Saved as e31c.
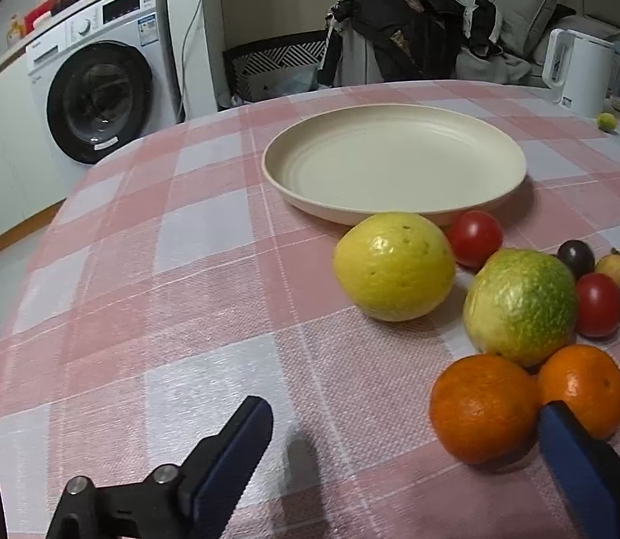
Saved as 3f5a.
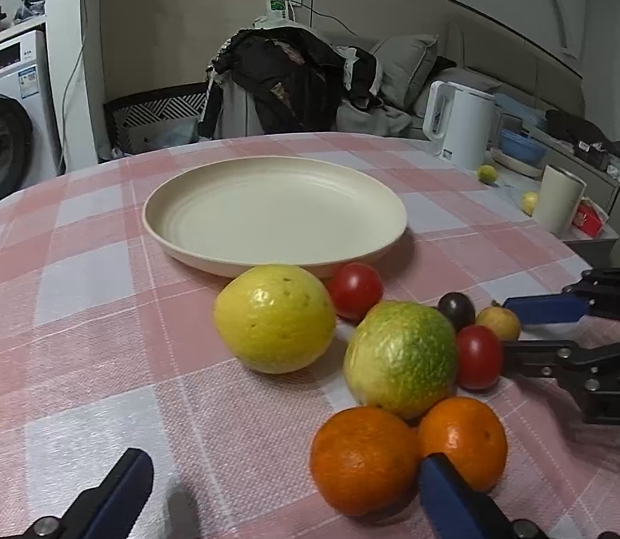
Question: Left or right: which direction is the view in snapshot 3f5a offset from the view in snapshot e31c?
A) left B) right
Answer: B

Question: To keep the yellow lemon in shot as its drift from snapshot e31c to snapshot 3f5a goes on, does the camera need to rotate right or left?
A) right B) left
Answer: B

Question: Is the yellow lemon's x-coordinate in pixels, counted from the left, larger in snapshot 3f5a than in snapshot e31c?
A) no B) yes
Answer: A

